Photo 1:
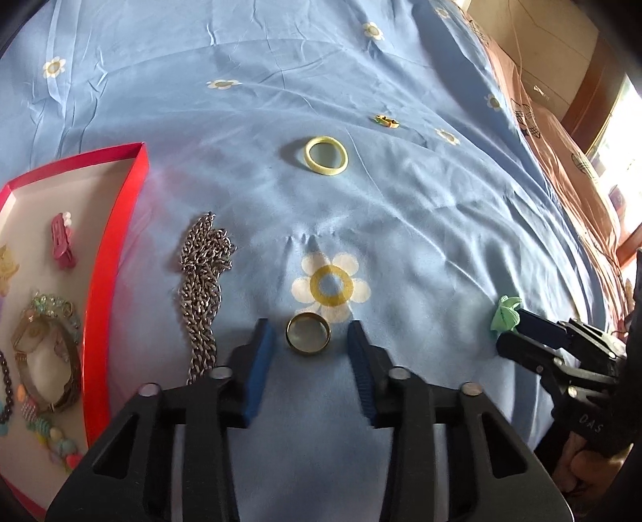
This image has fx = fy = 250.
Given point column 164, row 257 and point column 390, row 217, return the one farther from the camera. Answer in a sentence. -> In this photo, of point column 164, row 257 and point column 390, row 217, the more distant one is point column 390, row 217.
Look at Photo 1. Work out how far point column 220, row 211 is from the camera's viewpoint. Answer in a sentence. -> The camera sees point column 220, row 211 at a depth of 0.160 m.
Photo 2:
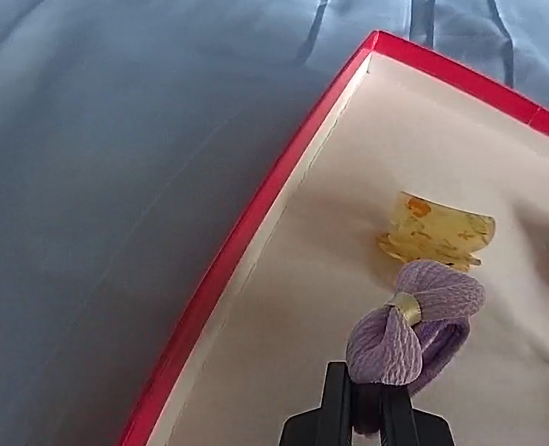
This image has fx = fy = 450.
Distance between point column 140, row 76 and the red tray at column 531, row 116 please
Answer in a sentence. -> The 3D distance between point column 140, row 76 and the red tray at column 531, row 116 comes to 0.217 m.
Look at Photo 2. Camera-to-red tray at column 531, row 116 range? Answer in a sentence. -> In camera coordinates, the red tray at column 531, row 116 has a depth of 0.213 m.
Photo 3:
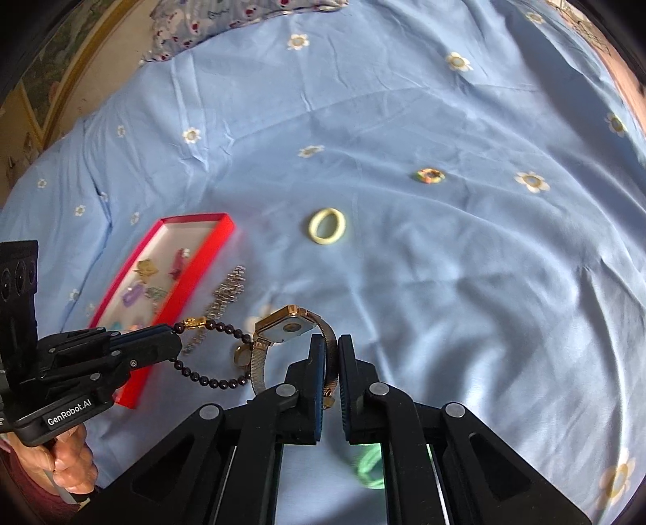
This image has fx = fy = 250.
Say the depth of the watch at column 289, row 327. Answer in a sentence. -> The camera is separated from the watch at column 289, row 327 by 0.135 m.
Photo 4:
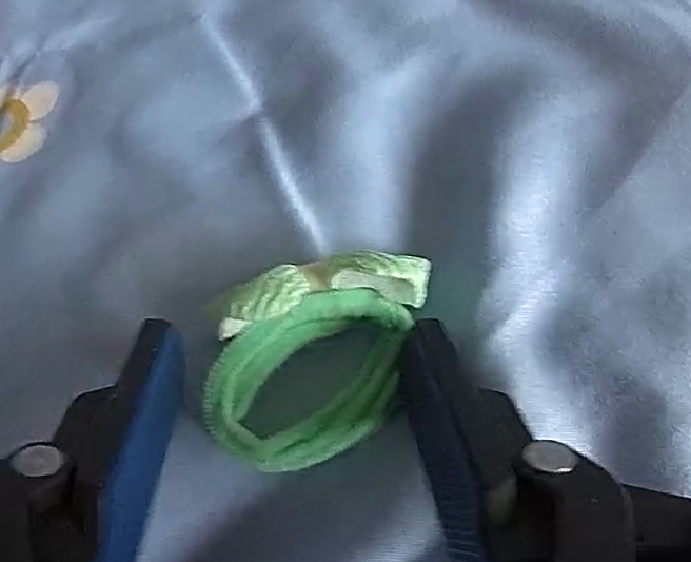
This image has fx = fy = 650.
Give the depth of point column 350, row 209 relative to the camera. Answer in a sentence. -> As far as I can tell, point column 350, row 209 is 0.147 m from the camera.
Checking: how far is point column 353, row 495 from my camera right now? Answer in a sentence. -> The scene depth at point column 353, row 495 is 0.112 m.
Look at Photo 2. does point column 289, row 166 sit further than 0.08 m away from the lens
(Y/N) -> Y
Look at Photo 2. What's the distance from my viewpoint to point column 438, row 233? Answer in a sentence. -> Seen from the camera, point column 438, row 233 lies at a depth of 0.158 m.
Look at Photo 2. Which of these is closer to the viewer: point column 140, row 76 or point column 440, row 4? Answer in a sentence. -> Looking at point column 140, row 76 and point column 440, row 4, what sits nearer the lens is point column 140, row 76.
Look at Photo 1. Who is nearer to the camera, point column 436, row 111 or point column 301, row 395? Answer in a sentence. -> Out of point column 436, row 111 and point column 301, row 395, closest to the camera is point column 301, row 395.
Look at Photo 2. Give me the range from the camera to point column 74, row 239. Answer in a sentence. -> Looking through the camera, point column 74, row 239 is about 0.175 m away.
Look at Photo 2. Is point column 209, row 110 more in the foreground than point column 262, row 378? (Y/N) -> N
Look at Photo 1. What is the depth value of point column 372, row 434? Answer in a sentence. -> As far as I can tell, point column 372, row 434 is 0.093 m from the camera.
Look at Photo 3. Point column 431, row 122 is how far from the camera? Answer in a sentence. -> Point column 431, row 122 lies at roughly 0.316 m from the camera.
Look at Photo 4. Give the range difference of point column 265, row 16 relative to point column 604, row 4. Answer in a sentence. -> The range offset of point column 265, row 16 beyond point column 604, row 4 is 0.028 m.
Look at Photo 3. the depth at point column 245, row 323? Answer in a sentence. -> The distance from the camera to point column 245, row 323 comes out to 0.217 m.
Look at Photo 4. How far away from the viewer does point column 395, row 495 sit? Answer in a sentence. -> The z-distance from the camera to point column 395, row 495 is 0.110 m.
